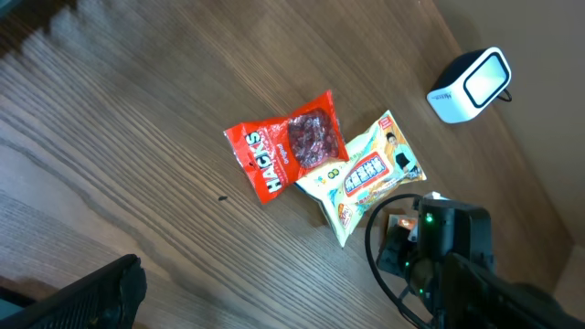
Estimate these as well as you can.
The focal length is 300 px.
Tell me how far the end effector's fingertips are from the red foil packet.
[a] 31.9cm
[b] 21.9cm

[a]

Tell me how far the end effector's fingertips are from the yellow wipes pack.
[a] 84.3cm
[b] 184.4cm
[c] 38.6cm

[c]

